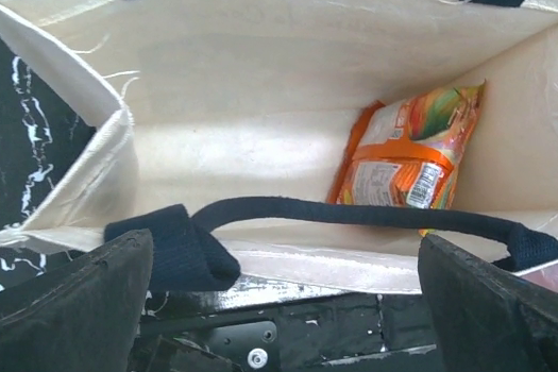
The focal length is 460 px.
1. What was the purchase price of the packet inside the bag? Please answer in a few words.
The photo cannot show that.
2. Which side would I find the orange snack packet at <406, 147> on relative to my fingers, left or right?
right
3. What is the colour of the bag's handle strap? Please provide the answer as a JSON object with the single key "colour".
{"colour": "dark blue"}
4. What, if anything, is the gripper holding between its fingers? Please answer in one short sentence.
The gripper does not appear to be holding anything.
